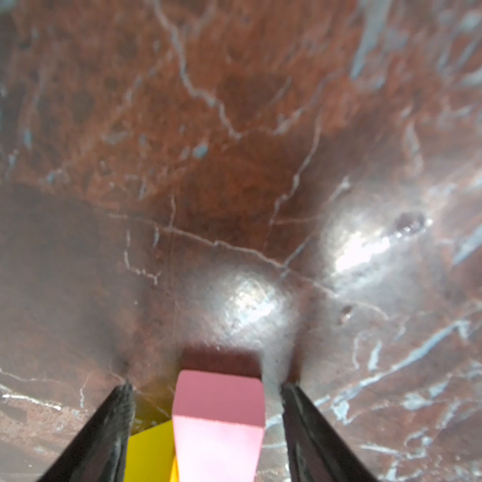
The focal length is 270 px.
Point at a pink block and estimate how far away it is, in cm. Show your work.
Position in the image: (218, 412)
Edge pixels: (173, 426), (264, 426)
Span in the image = 264 - 173 = 91 px
True span: about 2.8 cm
Distance = focal length * true span / span in the image = 270 * 2.8 / 91 = 8.3 cm
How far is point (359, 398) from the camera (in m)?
0.09
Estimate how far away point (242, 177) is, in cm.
6.0
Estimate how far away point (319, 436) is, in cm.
6.9
